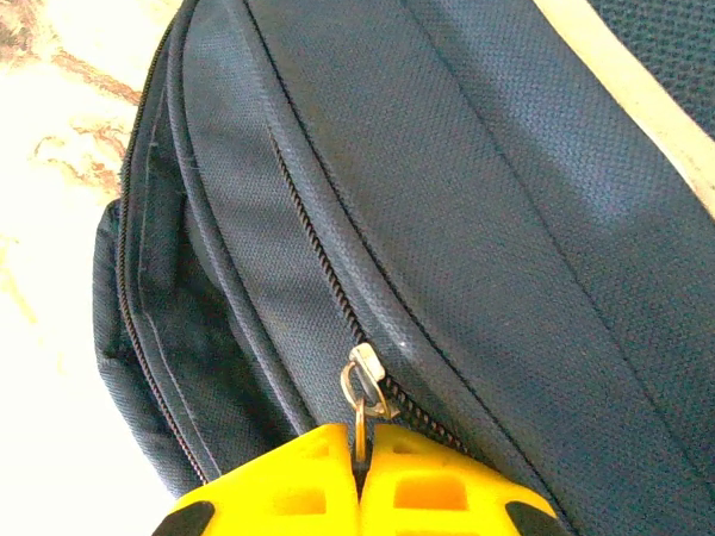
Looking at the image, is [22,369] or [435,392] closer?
[435,392]

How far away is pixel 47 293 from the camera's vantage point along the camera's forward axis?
0.25 m

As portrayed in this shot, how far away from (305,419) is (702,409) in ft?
0.25

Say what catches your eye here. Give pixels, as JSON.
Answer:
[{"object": "zip track", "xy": [316, 247]}]

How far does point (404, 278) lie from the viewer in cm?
8.4

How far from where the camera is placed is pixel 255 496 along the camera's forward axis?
0.07 meters

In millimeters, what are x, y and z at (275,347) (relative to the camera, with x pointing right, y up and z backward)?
(-20, -19, -111)

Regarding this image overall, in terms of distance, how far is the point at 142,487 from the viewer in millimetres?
214

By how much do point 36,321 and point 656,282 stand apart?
0.28m

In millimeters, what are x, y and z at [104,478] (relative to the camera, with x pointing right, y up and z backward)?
(-121, -100, -218)

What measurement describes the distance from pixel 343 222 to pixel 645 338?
0.06 m

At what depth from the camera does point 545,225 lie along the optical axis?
8.9cm

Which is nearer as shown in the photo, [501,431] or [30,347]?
[501,431]

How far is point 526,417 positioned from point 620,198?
0.141 ft

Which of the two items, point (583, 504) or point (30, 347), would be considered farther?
point (30, 347)

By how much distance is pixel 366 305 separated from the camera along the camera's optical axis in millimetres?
86

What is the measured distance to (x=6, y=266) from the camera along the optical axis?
0.840 feet

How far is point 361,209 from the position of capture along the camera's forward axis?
0.09 m
